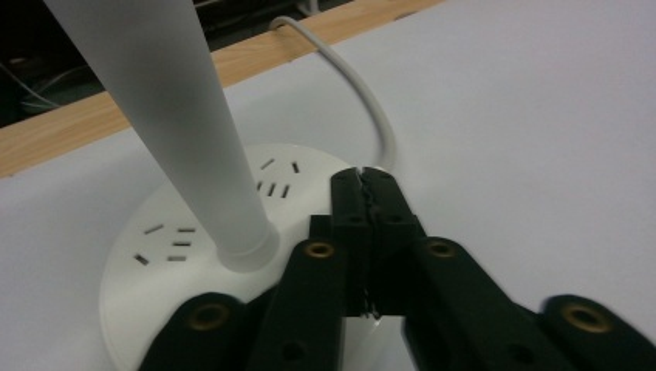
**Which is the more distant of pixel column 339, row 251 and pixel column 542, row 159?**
Pixel column 542, row 159.

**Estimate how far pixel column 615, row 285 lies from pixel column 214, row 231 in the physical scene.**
Approximately 6 inches.

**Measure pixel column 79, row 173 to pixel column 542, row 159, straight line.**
Approximately 11 inches.

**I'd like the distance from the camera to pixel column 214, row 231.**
Approximately 4 inches.

